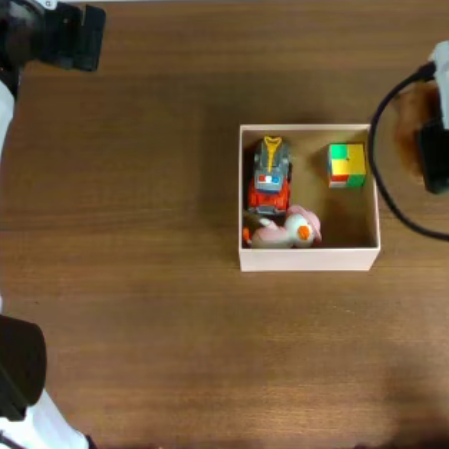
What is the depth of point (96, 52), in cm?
69.4
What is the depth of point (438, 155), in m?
0.600
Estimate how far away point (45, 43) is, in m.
0.642
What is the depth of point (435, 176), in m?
0.603
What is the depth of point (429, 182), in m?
0.603
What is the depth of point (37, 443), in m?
0.572
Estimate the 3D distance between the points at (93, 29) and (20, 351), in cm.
35.5
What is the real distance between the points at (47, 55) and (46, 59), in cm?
0.5
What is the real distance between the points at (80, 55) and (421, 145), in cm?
36.7
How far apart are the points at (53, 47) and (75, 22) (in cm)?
3.5
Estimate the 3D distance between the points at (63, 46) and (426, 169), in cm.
38.5
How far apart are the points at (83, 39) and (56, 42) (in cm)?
3.1
